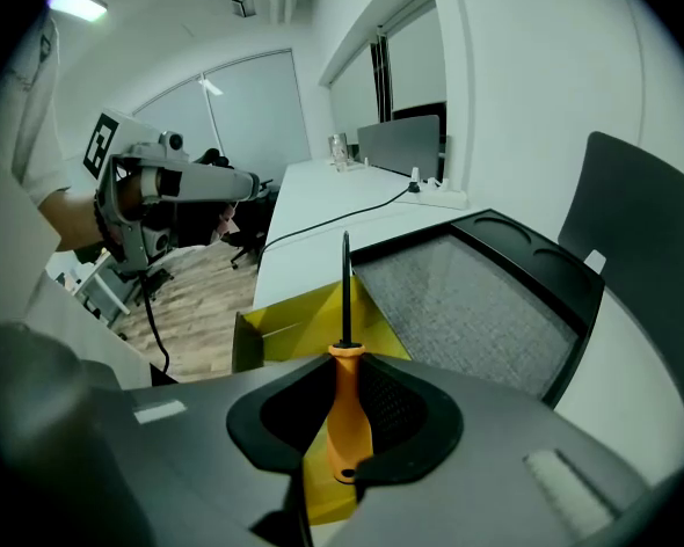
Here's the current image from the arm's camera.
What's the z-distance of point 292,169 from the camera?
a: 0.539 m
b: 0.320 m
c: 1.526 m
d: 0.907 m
c
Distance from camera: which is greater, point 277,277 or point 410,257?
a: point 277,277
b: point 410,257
a
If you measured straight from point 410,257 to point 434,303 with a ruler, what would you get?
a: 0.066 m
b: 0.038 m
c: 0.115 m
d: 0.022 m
a
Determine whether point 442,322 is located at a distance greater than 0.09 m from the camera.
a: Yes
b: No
a
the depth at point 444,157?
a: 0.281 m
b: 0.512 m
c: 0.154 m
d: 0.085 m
b
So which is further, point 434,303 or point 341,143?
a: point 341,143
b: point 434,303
a
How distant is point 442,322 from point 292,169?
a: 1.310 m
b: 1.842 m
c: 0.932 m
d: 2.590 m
b
